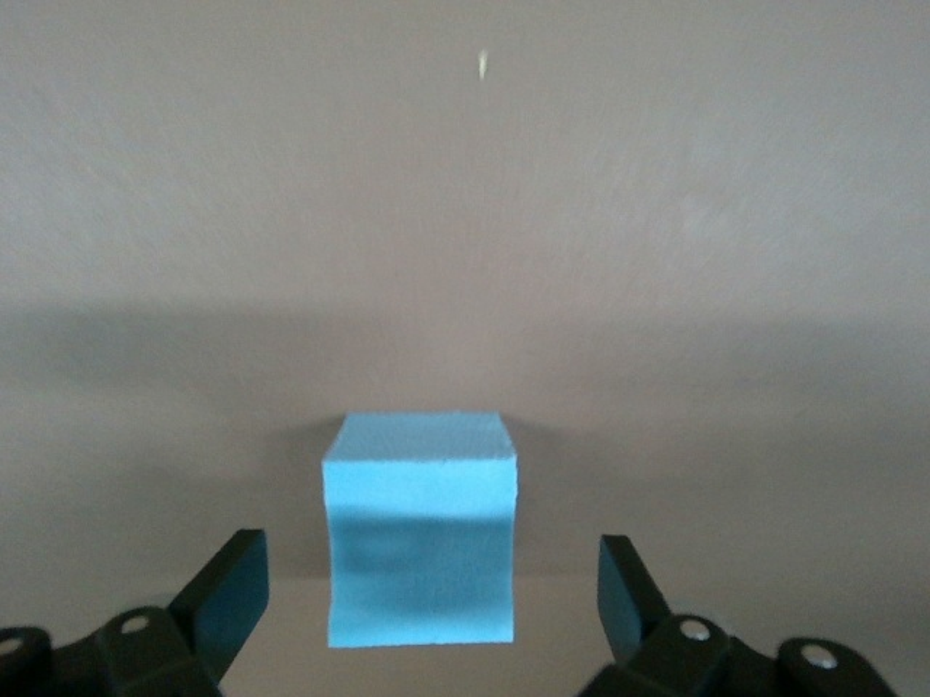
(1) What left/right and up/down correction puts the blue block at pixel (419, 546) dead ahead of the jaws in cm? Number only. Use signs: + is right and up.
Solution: [-0.4, 0.6]
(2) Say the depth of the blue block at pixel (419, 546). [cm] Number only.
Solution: 16.3
